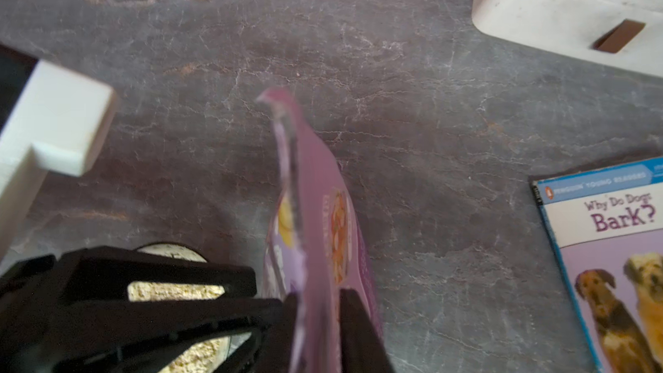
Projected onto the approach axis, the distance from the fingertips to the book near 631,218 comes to 161 millimetres.
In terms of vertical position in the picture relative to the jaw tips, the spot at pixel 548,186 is further up.
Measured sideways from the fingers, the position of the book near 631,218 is 313 millimetres to the right.
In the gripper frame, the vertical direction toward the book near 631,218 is down.
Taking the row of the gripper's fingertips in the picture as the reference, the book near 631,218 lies above it.
